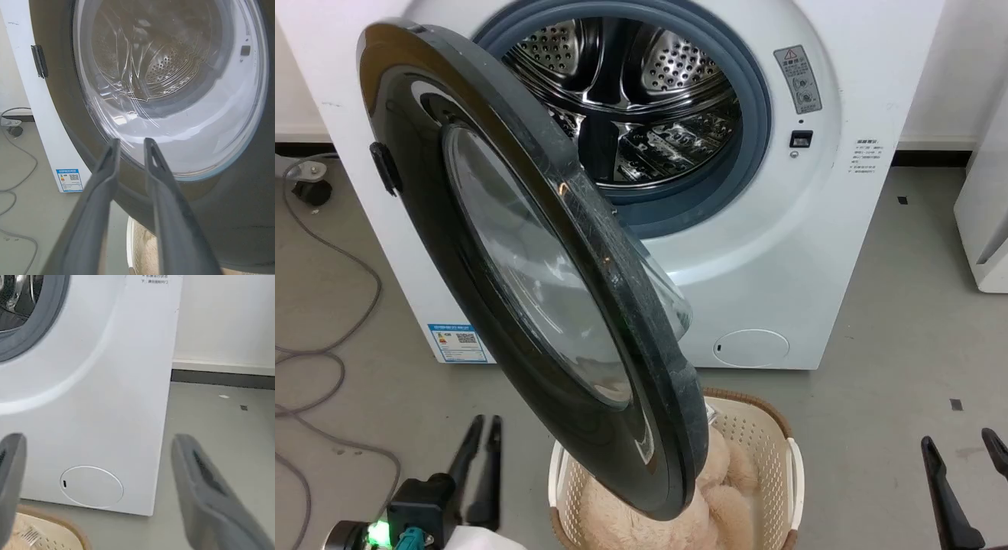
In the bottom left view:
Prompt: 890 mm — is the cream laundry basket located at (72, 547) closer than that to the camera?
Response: yep

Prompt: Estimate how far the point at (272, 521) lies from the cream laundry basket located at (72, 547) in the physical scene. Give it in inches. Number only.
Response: 15.9

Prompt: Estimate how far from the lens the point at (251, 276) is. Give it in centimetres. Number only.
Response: 90.6

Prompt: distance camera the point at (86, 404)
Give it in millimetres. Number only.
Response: 532

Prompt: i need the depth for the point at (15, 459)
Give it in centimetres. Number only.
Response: 9.7

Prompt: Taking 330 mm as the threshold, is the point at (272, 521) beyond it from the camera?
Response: yep

